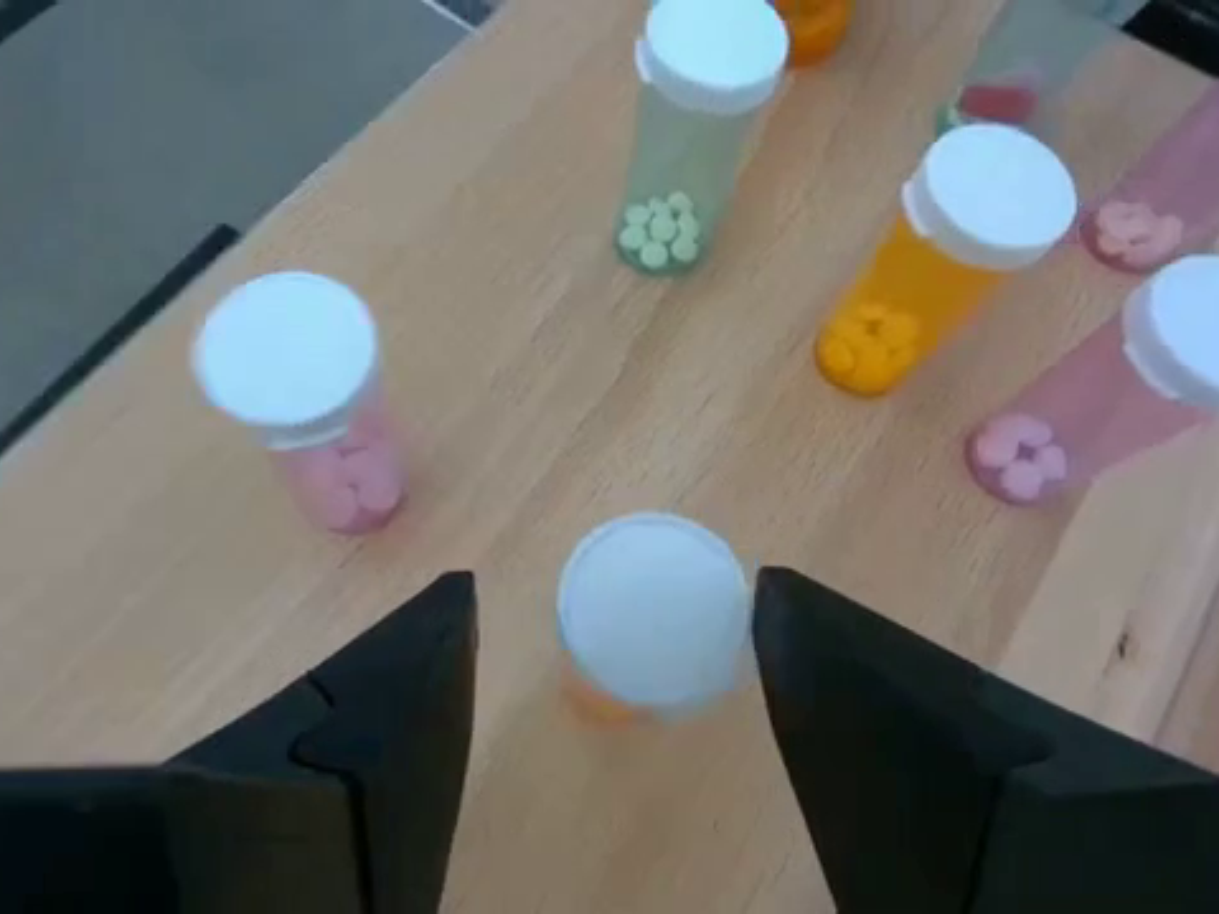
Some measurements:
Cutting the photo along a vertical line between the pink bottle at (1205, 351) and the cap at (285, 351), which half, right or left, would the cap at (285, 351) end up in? left
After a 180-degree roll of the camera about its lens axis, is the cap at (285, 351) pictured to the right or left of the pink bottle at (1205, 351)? right
